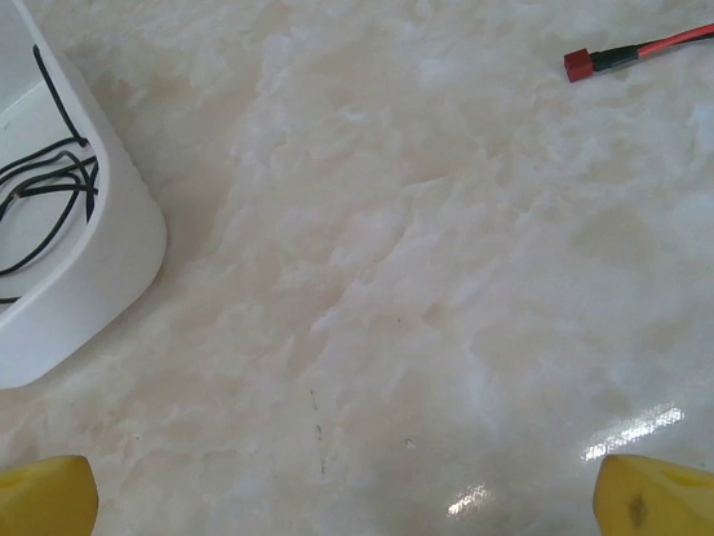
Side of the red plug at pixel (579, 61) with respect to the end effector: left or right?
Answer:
Right.
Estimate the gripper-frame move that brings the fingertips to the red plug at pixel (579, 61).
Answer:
Right by 11.3 centimetres / up by 6.6 centimetres / forward by 19.5 centimetres.
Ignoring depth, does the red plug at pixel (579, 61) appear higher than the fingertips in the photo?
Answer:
Yes.
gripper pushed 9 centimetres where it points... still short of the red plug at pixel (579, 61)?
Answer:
Yes.
